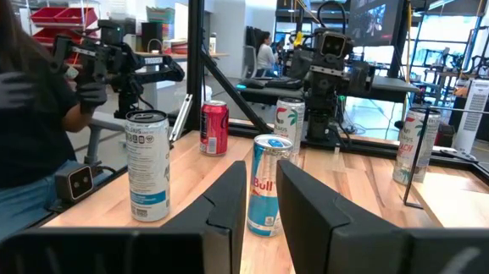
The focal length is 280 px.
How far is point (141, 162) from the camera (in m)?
0.356
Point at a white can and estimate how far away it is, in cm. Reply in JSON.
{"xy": [287, 123], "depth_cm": 53.5}
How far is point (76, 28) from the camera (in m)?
3.539
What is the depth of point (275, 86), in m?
1.249
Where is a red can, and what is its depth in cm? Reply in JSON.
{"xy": [214, 118], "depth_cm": 60.0}
